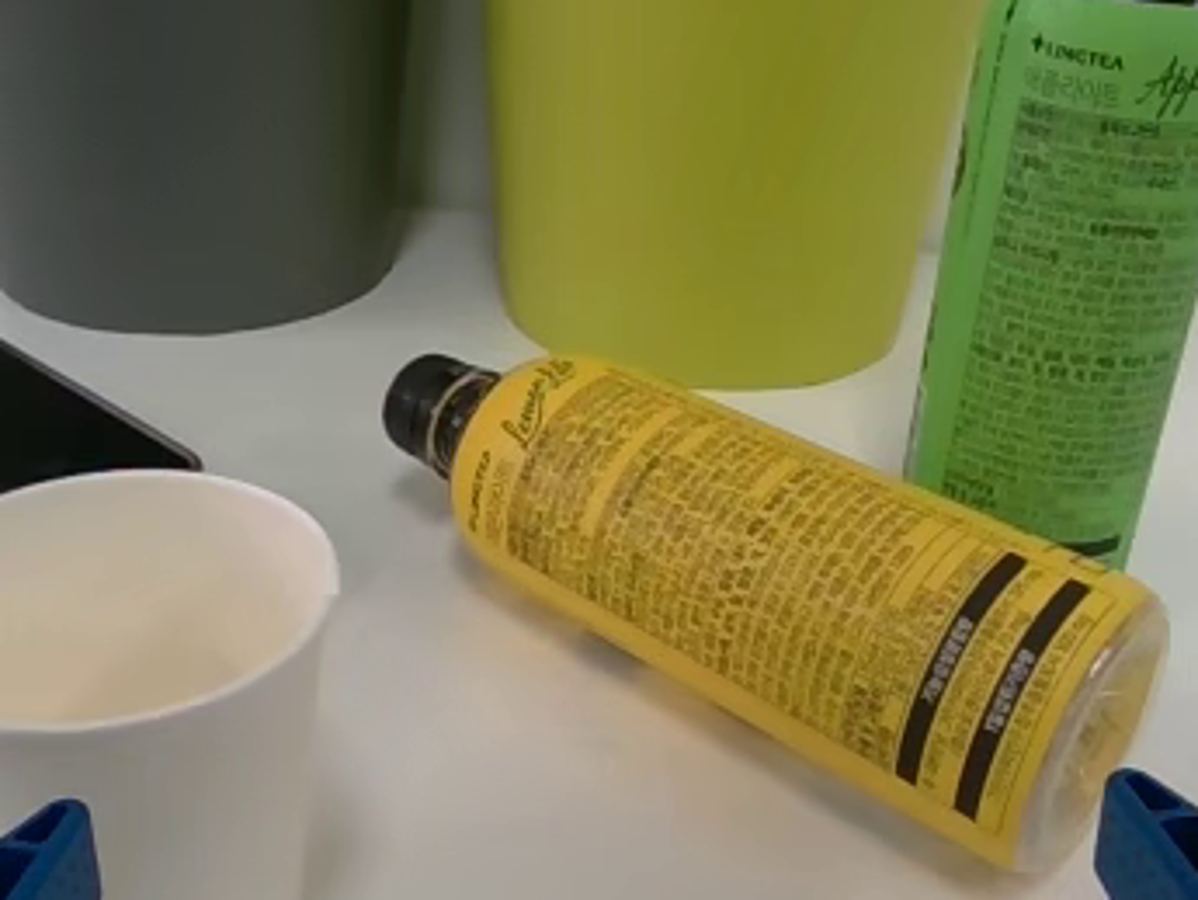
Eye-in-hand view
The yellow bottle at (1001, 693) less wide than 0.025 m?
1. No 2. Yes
1
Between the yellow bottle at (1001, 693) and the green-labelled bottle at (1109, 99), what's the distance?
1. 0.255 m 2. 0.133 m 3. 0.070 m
2
